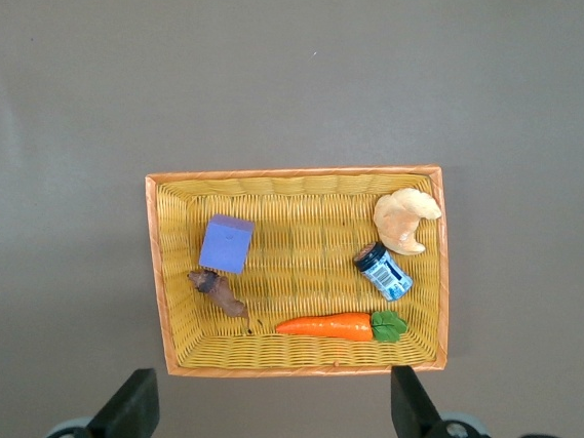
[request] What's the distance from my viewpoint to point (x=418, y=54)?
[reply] 56.3 cm
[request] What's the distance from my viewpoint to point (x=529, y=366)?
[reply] 59.5 cm
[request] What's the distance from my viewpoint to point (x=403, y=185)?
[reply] 54.2 cm
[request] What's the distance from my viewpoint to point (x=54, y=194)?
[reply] 60.2 cm
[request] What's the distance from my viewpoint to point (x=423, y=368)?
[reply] 54.4 cm
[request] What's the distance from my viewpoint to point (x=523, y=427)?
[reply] 60.4 cm
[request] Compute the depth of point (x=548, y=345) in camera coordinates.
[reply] 59.1 cm
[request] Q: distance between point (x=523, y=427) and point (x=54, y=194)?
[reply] 80.9 cm
